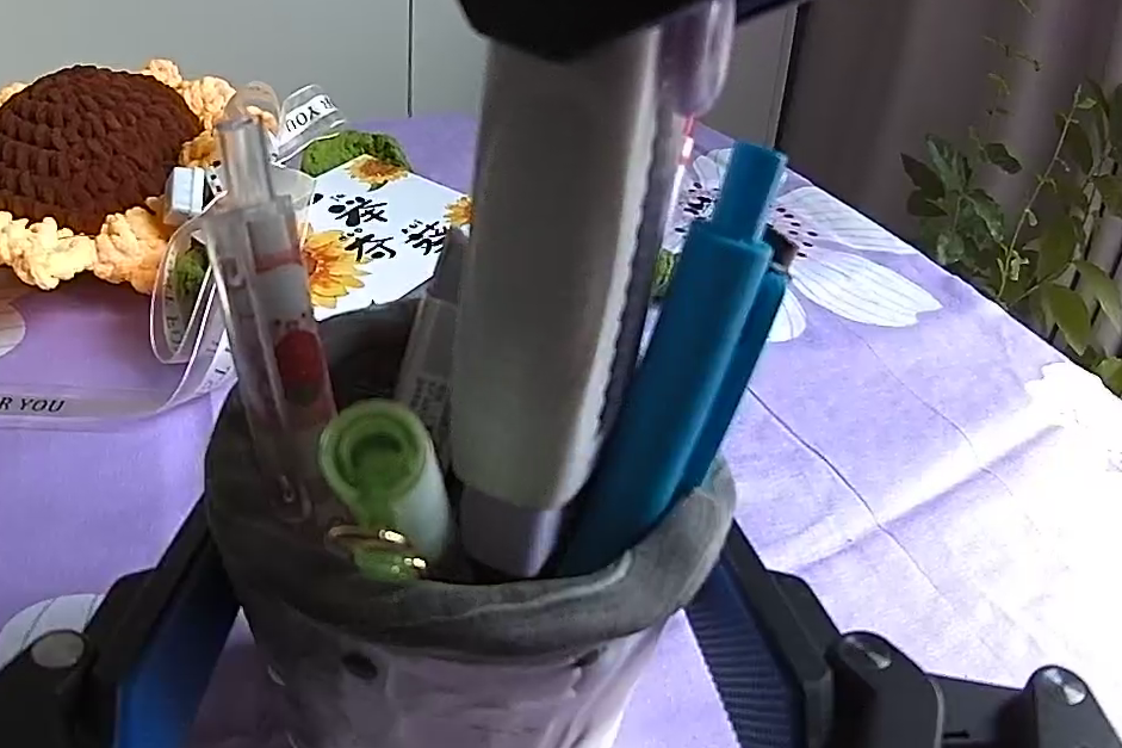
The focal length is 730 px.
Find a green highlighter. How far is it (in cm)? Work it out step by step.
Pixel: (374, 450)
Edge pixels: (341, 499), (443, 478)
Apparent size = √((443 - 341)² + (499 - 478)²) = 104 px
True size ≈ 1.1 cm
Depth = focal length · true size / apparent size = 730 · 1.1 / 104 = 7.7 cm
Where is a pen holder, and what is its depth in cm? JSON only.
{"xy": [453, 718], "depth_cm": 8.0}
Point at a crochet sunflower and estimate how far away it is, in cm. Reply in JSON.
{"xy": [49, 185], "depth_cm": 27.9}
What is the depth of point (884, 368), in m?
0.282
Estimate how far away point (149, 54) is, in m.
0.596
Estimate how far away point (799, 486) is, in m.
0.222
